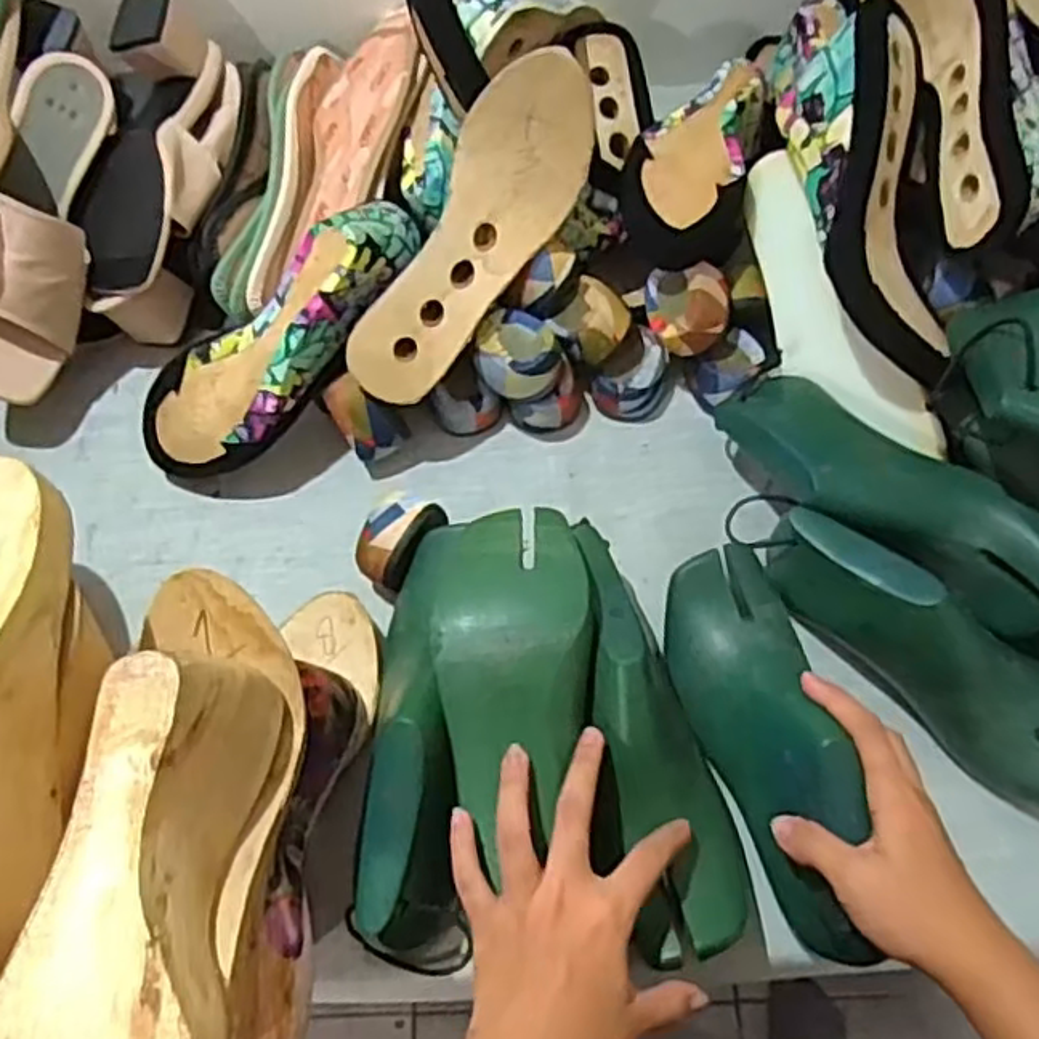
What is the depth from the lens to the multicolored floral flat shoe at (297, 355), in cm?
60.0
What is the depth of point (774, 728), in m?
0.462
